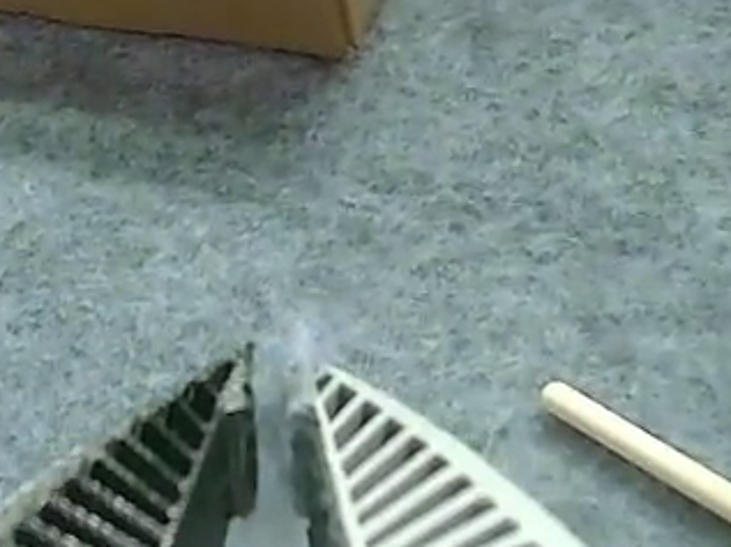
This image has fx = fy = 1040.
[INFO] range to the point at (257, 81) (cm): 24.4
[INFO] the point at (386, 243) distance from the point at (623, 495) (cm): 6.7
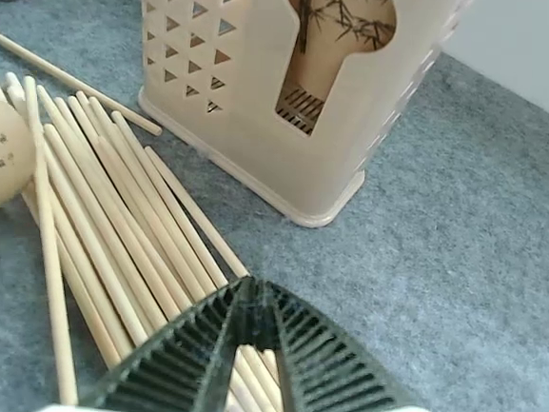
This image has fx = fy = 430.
[INFO] range to the chopsticks at (111, 227) (cm): 19.8
[INFO] the basket at (282, 122) distance from the chopsticks at (111, 227) (cm): 9.3
